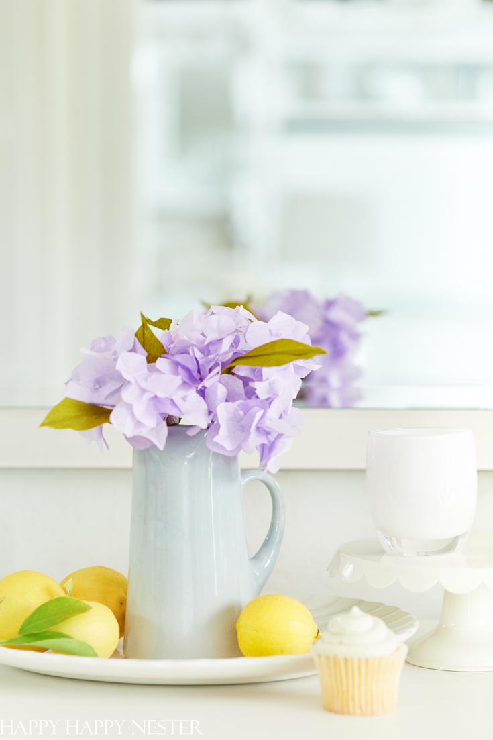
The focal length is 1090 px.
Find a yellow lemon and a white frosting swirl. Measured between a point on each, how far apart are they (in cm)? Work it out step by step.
Yellow lemon: at (276, 626), depth ≈ 85.2 cm
White frosting swirl: at (357, 637), depth ≈ 77.7 cm
Gap in the image plane ≈ 5.7 cm
Depth gap = 85.2 - 77.7 = 7.5 cm
Straight-line distance = √(gap in the image plane² + depth gap²) = √(5.7² + 7.5²) = 9.4 cm
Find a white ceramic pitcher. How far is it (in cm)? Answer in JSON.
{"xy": [191, 550], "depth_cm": 88.1}
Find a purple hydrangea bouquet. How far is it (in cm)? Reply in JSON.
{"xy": [194, 383], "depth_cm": 85.2}
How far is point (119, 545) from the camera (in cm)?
111.3
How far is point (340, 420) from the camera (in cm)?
108.3
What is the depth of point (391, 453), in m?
0.890
